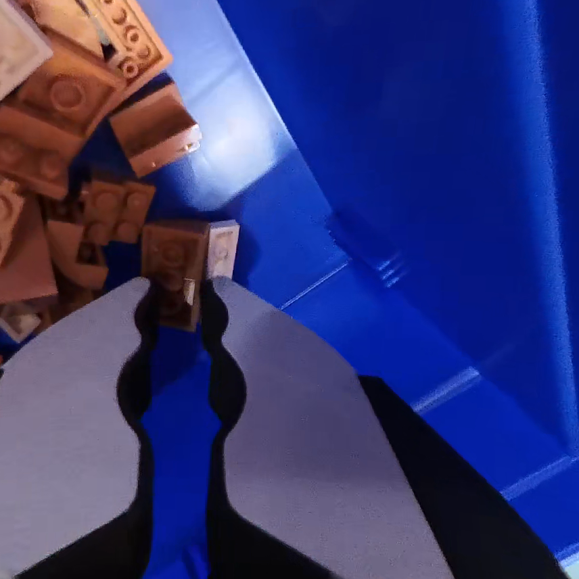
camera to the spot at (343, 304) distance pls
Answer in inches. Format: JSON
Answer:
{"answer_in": 6.5}
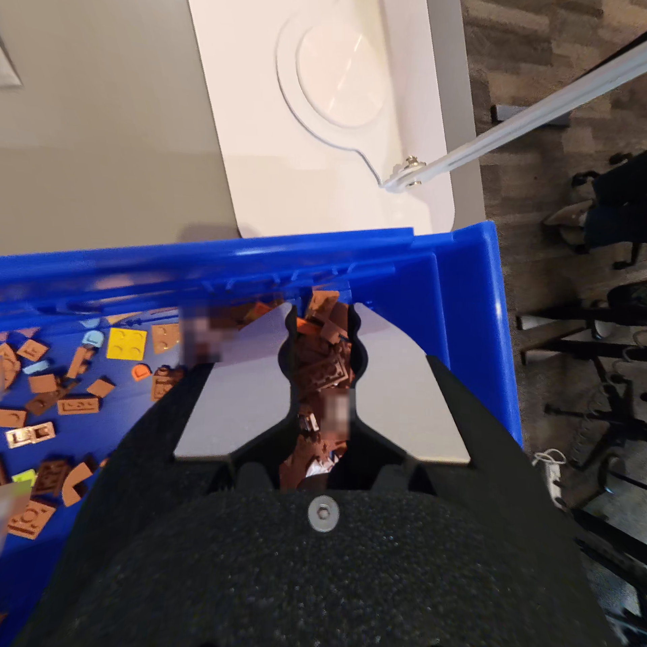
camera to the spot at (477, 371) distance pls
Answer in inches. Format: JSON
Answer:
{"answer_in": 4.4}
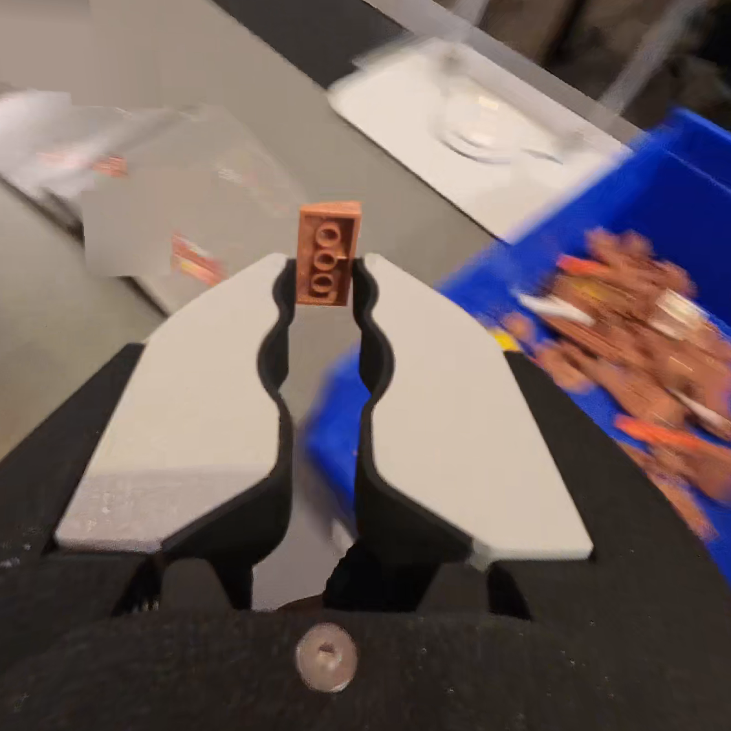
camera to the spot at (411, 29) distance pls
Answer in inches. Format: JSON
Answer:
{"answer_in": 18.9}
